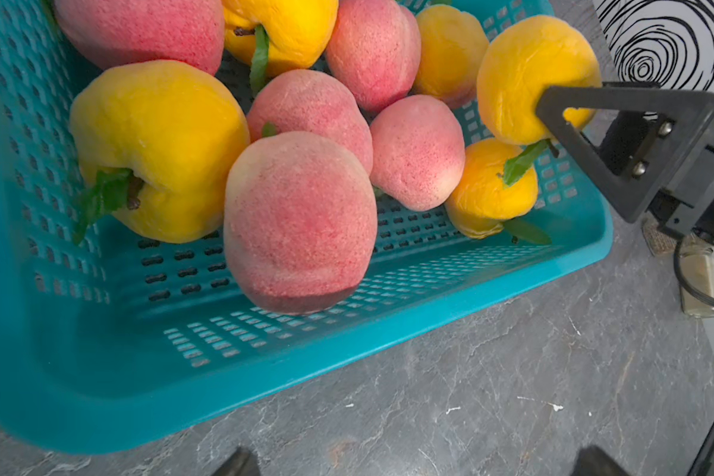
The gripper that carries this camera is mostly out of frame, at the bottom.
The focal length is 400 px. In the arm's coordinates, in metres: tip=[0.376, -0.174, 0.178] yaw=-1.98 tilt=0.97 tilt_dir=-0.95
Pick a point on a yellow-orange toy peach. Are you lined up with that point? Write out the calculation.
Yellow-orange toy peach: at (533, 75)
Going straight down, the gripper lands at: (235, 415)
Error right in the picture ≈ 0.110 m
Error up in the picture ≈ 0.176 m
Picture right, in the arm's axes = (cos(yaw), sin(yaw)) = (cos(-1.98), sin(-1.98)) = (-0.398, -0.917)
Picture up, in the arm's axes = (-sin(yaw), cos(yaw)) = (0.917, -0.398)
Move = error right · picture right + error up · picture up = 0.110 · (-0.398, -0.917) + 0.176 · (0.917, -0.398) = (0.118, -0.171) m
New position = tip + move = (0.376, -0.174) + (0.118, -0.171) = (0.494, -0.345) m
Distance to move = √(0.118² + (-0.171)²) = 0.208 m
Lined up (within 0.02 m)? 0.208 ≥ 0.02, so no
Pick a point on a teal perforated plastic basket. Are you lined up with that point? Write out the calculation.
Teal perforated plastic basket: at (156, 420)
Going straight down, the gripper lands at: (235, 415)
Error right in the picture ≈ -0.048 m
Error up in the picture ≈ 0.006 m
Picture right, in the arm's axes = (cos(yaw), sin(yaw)) = (cos(-1.98), sin(-1.98)) = (-0.398, -0.917)
Picture up, in the arm's axes = (-sin(yaw), cos(yaw)) = (0.917, -0.398)
Move = error right · picture right + error up · picture up = -0.048 · (-0.398, -0.917) + 0.006 · (0.917, -0.398) = (0.025, 0.042) m
New position = tip + move = (0.376, -0.174) + (0.025, 0.042) = (0.401, -0.132) m
Distance to move = √(0.025² + 0.042²) = 0.049 m
Lined up (within 0.02 m)? 0.049 ≥ 0.02, so no
